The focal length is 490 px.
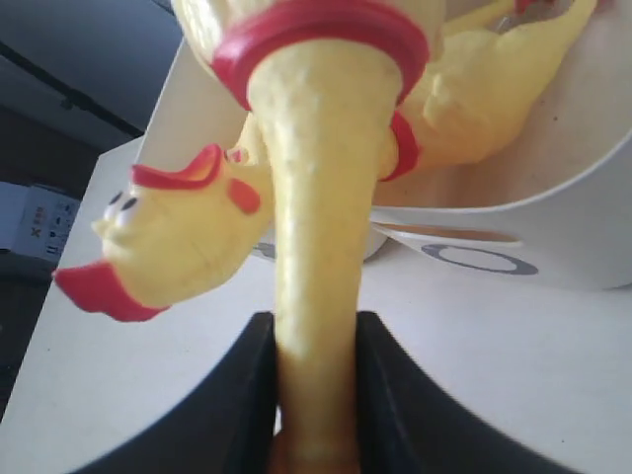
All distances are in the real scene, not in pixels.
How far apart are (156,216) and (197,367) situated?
1.130 ft

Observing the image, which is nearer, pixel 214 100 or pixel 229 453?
pixel 229 453

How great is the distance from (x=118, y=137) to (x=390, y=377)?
5.497ft

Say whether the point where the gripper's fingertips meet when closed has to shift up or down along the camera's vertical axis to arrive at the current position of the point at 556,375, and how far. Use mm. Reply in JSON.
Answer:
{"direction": "down", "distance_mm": 55}

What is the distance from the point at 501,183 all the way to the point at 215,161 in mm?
211

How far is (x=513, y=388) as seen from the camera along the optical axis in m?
0.28

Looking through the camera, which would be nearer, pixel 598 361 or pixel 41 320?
pixel 598 361

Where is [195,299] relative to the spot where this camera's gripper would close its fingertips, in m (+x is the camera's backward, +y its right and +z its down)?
(-0.402, -0.127, 0.057)

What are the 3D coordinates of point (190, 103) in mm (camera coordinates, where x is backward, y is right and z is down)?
(-420, -107, -97)

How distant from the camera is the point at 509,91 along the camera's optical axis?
25.3 centimetres

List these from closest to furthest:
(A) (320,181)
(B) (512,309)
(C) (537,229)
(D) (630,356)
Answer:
(A) (320,181) → (C) (537,229) → (D) (630,356) → (B) (512,309)

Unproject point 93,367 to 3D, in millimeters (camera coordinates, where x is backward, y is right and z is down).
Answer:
(-614, -277, 189)

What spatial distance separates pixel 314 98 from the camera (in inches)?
3.67

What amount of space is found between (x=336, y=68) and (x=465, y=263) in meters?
0.21

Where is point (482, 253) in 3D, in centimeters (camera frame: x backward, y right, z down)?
(-23.7, 8.1, 1.8)

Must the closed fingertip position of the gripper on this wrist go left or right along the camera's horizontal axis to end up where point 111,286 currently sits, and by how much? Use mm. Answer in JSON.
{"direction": "left", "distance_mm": 70}

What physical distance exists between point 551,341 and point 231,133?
30.1 centimetres

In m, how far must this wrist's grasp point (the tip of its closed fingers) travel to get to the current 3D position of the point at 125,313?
0.09

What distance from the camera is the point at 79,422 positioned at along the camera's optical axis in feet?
1.92

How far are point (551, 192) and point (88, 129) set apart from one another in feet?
5.40

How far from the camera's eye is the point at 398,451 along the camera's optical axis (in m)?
0.06

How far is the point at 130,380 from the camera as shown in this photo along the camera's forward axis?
1.784ft

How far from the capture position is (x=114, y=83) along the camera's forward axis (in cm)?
125.0

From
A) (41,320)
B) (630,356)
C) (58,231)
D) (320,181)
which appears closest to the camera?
(320,181)

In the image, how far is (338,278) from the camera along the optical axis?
95mm

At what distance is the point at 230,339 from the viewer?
0.46 meters

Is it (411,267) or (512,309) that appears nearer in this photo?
(512,309)
